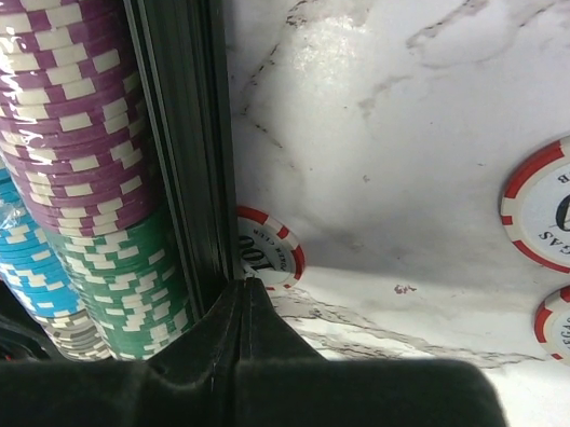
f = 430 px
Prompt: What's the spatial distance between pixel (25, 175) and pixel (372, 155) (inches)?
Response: Straight line: 3.3 inches.

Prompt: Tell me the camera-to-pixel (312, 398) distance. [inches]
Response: Roughly 1.2 inches.

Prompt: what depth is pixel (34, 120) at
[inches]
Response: Around 3.3 inches.

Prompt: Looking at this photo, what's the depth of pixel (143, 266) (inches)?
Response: Its depth is about 4.7 inches.

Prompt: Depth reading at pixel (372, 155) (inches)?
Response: I'd estimate 4.4 inches.

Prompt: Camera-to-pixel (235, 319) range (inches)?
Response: It's about 3.9 inches away.

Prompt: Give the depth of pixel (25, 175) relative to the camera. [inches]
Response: Maybe 3.7 inches.

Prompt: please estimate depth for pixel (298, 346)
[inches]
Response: Pixel (298, 346) sits about 3.3 inches away.

